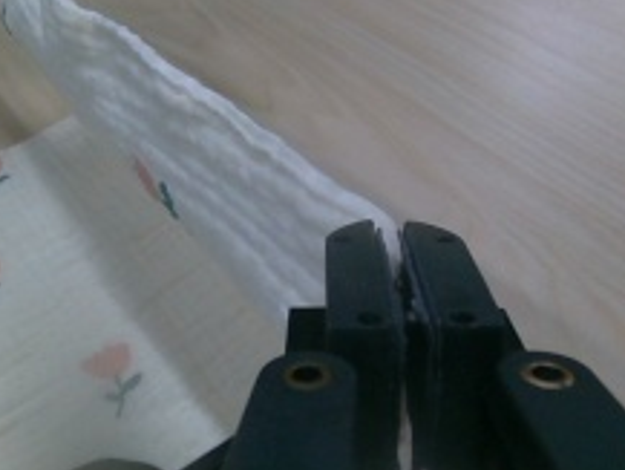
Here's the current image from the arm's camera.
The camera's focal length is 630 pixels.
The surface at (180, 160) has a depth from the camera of 7 inches.
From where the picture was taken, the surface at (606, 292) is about 9 inches away.
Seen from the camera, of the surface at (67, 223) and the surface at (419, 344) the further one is the surface at (67, 223).
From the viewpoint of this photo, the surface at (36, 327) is 10 inches away.
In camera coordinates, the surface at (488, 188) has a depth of 10 inches.
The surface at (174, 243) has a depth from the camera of 10 inches.
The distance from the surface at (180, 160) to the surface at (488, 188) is 5 inches.
